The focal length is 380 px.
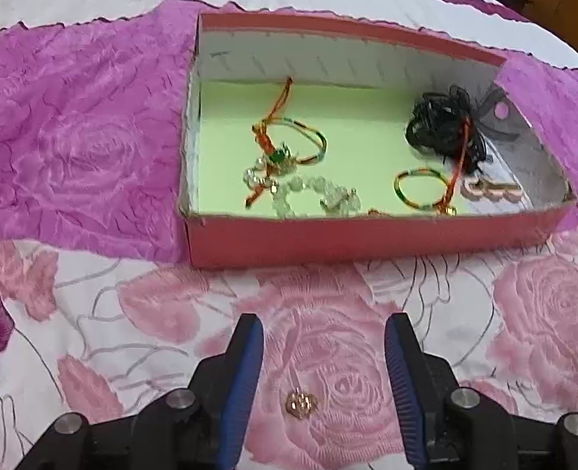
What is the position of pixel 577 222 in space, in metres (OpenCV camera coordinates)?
(0.267, -0.012, 0.282)

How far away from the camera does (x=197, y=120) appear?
0.923 ft

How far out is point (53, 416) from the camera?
0.469 ft

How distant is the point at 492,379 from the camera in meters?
0.189

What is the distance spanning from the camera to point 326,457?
0.155 meters

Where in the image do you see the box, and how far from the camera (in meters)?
(358, 234), 0.198 meters

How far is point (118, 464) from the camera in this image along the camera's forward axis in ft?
0.211

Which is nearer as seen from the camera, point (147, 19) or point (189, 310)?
point (189, 310)

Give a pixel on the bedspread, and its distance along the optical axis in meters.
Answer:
(15, 334), 0.161 meters

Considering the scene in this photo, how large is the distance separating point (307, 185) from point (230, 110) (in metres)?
0.098

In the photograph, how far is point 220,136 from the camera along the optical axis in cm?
28.2

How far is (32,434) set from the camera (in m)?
0.135

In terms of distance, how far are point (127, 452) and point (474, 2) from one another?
118.9 centimetres

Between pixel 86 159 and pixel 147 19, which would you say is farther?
pixel 147 19

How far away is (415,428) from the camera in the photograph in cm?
7.2

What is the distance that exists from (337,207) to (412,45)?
0.157 meters

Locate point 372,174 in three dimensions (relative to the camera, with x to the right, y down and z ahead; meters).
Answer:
(0.062, -0.045, 0.277)

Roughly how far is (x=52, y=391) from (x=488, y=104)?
41.0 centimetres

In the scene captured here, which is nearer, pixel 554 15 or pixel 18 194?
pixel 18 194

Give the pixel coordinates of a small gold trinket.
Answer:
(302, 402)
